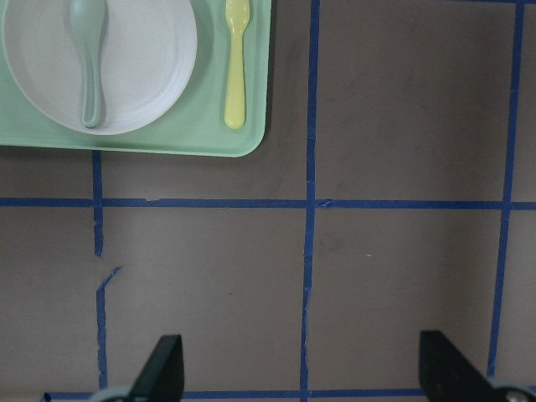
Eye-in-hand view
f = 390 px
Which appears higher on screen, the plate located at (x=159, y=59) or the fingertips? The plate located at (x=159, y=59).
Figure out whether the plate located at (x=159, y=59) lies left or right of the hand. Left.
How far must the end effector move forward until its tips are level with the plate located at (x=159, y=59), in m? Roughly 0.288m.
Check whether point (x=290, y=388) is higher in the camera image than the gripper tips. No.
